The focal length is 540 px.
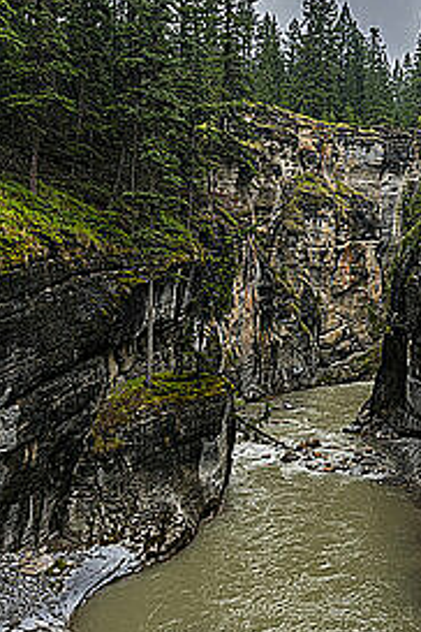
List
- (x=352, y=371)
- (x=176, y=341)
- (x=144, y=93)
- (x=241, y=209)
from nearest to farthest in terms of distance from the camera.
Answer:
(x=144, y=93) → (x=176, y=341) → (x=241, y=209) → (x=352, y=371)

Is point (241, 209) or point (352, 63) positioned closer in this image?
point (241, 209)

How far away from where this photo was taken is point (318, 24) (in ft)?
155

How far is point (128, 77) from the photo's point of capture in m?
18.9

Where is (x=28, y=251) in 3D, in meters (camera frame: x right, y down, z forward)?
(-4.07, -1.54, 13.82)

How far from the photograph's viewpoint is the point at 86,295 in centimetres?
1576

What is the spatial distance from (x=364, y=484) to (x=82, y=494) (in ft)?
31.6

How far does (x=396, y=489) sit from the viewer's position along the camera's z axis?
59.6ft

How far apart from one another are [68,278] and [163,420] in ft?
14.9

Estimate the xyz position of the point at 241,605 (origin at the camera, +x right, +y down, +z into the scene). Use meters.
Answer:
(0.81, 6.46, 12.26)

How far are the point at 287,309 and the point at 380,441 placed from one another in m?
14.4

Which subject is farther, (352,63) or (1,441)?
(352,63)

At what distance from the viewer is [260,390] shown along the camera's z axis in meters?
33.6

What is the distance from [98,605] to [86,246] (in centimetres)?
911

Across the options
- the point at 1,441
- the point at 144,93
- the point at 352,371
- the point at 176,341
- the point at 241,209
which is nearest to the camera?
the point at 1,441

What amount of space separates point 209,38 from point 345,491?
2184 centimetres

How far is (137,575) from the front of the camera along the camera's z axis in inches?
542

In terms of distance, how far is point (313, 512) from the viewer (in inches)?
664

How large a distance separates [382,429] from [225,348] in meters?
8.95

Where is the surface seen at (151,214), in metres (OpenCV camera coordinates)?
(-1.61, -3.14, 17.26)

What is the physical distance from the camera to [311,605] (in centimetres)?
1206

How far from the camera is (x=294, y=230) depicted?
38.6m
